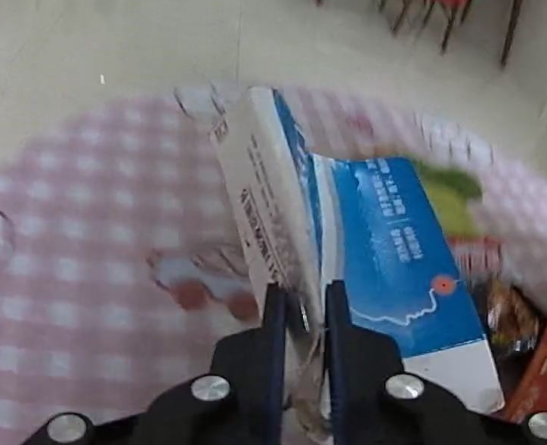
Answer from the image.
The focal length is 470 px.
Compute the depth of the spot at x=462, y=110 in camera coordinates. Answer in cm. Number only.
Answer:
212.3
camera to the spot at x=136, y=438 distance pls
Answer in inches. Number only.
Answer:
2.6
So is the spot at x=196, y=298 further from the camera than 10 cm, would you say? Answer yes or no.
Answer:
Yes.
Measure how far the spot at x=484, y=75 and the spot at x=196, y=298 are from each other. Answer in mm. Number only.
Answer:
2900
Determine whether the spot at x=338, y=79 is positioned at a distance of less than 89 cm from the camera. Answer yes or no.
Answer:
No.
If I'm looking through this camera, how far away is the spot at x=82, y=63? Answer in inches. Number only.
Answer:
59.2
